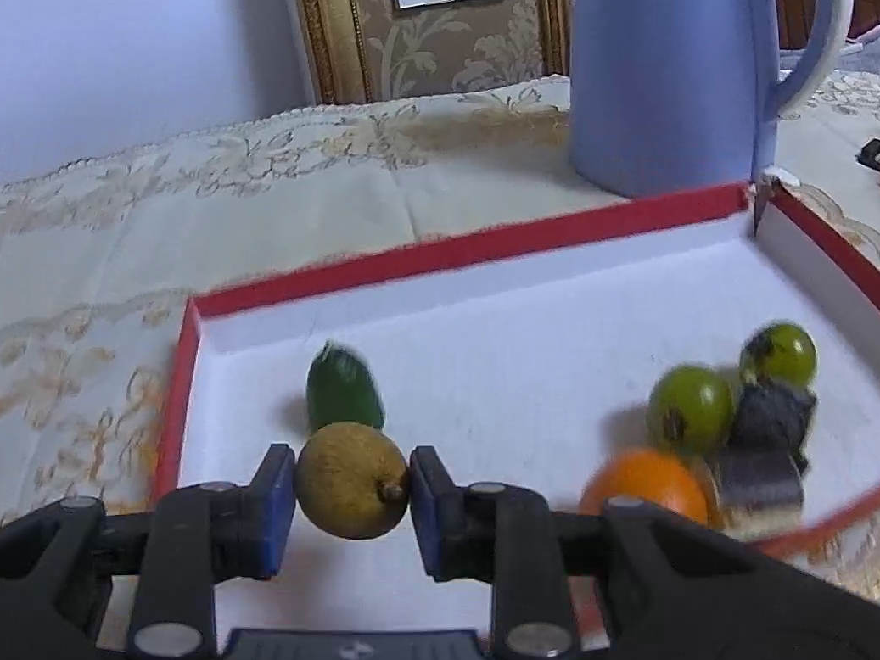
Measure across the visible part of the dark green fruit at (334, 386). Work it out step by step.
Actual span ≈ 2.7 cm
Edge pixels: (306, 388), (376, 384)
Span in pixels = sqrt((376 - 306)^2 + (388 - 384)^2) = 70 px
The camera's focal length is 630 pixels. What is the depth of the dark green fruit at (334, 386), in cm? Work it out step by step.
Depth = focal length * actual span / span in pixels = 630 * 2.7 / 70 = 24.3 cm
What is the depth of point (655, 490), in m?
0.157
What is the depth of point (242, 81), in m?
0.882
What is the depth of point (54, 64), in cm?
79.5
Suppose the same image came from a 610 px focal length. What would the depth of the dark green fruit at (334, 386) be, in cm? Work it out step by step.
Depth = focal length * actual span / span in pixels = 610 * 2.7 / 70 = 23.5 cm
